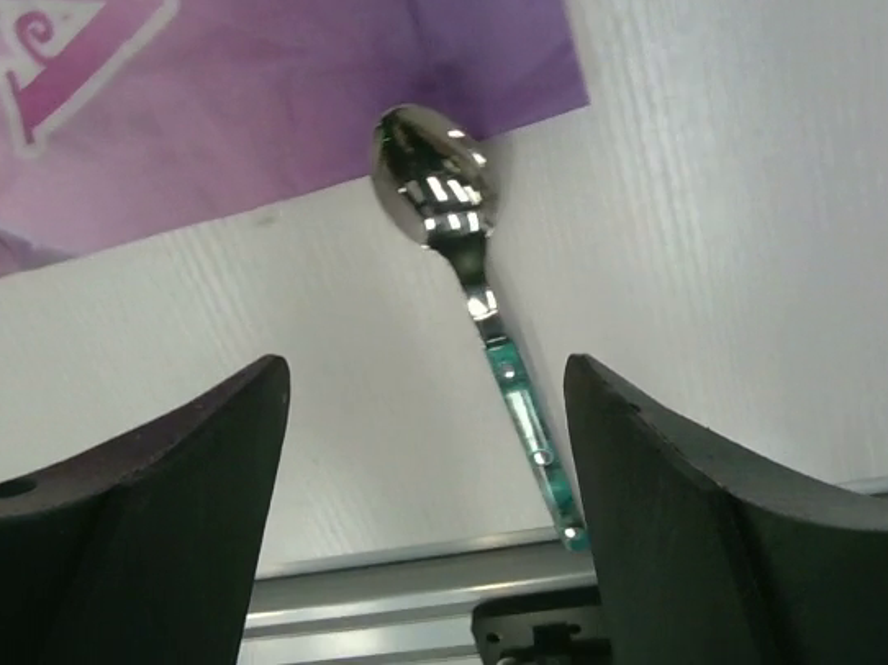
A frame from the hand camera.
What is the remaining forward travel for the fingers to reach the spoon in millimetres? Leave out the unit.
81
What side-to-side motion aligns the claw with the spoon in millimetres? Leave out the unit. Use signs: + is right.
2
